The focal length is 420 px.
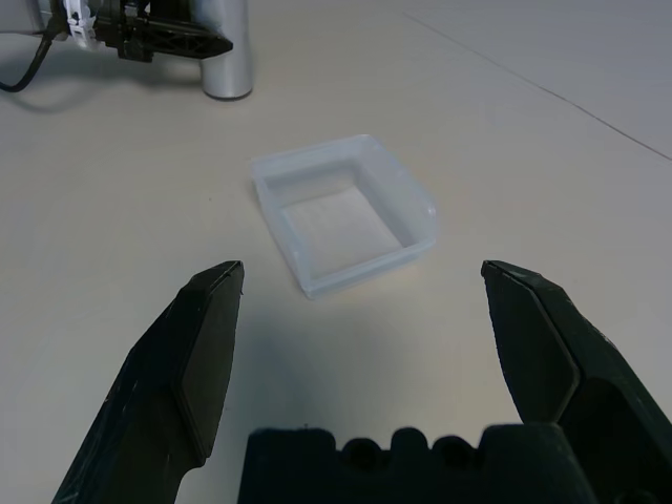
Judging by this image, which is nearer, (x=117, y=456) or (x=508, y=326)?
(x=117, y=456)

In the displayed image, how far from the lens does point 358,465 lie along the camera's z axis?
6.3 centimetres

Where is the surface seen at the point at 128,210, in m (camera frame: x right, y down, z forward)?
(-0.156, -0.033, 0.317)

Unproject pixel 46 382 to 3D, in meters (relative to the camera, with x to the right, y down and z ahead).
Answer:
(-0.155, 0.071, 0.222)

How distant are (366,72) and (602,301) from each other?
36.2cm

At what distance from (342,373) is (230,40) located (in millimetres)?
329

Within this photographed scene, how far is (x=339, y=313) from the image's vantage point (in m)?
0.26

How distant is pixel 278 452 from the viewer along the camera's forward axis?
6.0 centimetres

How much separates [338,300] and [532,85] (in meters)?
0.41

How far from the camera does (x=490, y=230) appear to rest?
32.4 centimetres

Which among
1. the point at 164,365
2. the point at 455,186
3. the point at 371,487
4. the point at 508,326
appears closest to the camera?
the point at 371,487

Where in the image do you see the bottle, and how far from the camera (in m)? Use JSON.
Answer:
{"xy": [226, 58], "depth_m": 0.401}

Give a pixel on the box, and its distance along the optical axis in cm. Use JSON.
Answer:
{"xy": [345, 225], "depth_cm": 31.9}

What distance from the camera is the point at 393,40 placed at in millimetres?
576

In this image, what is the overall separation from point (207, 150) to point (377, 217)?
0.558 ft

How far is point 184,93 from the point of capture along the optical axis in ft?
1.45

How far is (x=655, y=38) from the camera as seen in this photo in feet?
2.09

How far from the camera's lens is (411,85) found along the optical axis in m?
0.48

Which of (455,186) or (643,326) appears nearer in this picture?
(643,326)
